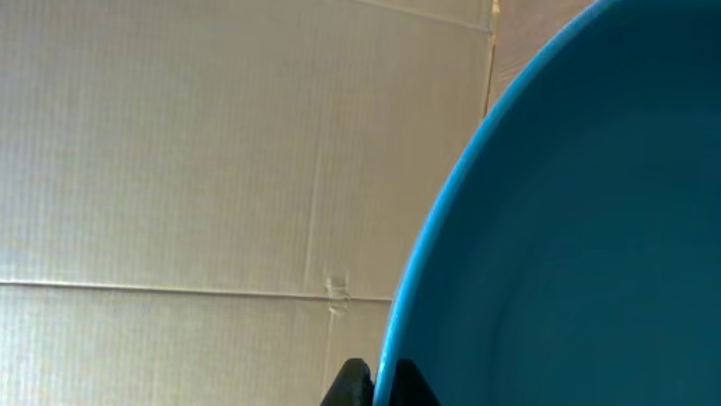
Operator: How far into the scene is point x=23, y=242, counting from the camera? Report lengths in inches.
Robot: 19.5in
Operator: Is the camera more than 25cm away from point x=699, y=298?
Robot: Nope
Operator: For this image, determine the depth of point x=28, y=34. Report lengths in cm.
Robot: 48.1cm
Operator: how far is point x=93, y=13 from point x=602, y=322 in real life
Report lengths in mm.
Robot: 560mm
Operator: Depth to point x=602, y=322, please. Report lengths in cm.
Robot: 13.0cm
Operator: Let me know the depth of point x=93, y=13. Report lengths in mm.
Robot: 495mm
